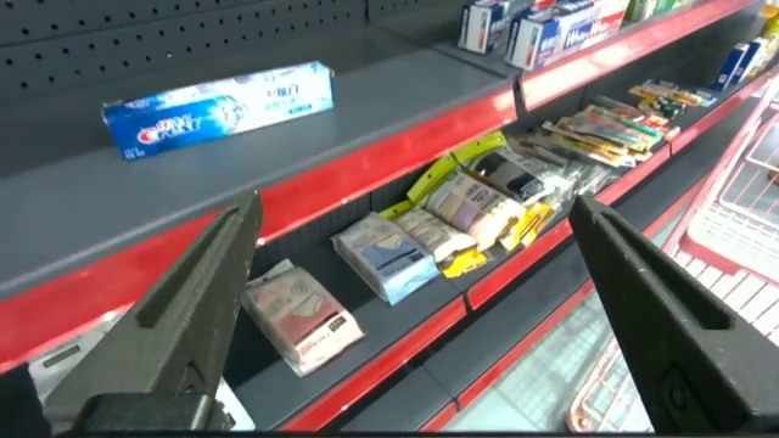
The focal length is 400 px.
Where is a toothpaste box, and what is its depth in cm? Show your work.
Position in the image: (174, 119)
Edges: (111, 133), (331, 86)
Size in pixels = √((331 − 111)² + (133 − 86)²) = 225 px
Real size ≈ 20.5 cm
Distance from the camera = focal length × real size ÷ size in pixels = 400 × 20.5 ÷ 225 = 36.4 cm
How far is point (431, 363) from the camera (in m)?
1.092
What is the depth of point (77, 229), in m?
0.302
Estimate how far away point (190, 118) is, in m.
0.369
